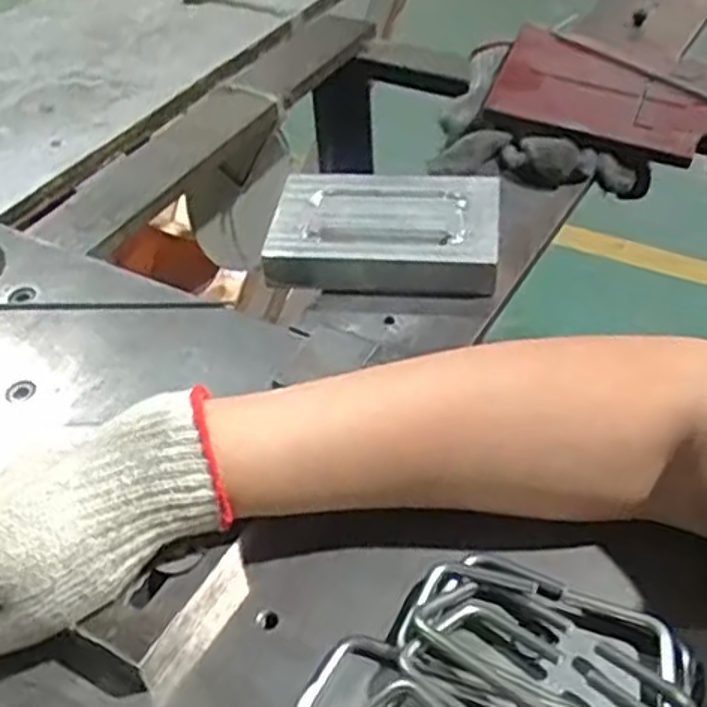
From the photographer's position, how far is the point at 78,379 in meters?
0.468

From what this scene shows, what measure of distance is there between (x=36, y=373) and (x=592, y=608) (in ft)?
1.059

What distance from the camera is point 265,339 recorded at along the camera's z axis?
48.8 cm

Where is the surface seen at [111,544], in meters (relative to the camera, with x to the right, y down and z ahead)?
(-0.094, 0.074, 0.323)

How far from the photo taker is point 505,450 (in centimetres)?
34.7

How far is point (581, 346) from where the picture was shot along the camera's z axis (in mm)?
364

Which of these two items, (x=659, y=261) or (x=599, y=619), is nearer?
(x=599, y=619)

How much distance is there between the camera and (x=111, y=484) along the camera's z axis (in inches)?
12.87

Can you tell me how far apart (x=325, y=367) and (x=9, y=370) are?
19.0 centimetres

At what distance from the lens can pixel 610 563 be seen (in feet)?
1.185

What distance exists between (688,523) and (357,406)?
153 millimetres

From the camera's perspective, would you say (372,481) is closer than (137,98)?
Yes

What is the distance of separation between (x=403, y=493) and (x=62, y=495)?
140 millimetres

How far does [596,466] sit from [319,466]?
0.115m

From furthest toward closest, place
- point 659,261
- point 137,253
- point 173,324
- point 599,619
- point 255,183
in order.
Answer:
point 659,261
point 137,253
point 255,183
point 173,324
point 599,619

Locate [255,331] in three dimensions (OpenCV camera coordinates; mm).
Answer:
(-58, -13, 492)

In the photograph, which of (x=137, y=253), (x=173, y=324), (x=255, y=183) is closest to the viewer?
(x=173, y=324)

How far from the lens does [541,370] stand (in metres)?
0.354

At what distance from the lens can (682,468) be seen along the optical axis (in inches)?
13.65

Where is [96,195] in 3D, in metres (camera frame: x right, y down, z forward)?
(-0.197, -0.121, 0.632)

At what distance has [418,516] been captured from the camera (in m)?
0.375

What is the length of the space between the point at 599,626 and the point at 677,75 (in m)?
0.512

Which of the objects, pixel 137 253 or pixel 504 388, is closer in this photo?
pixel 504 388
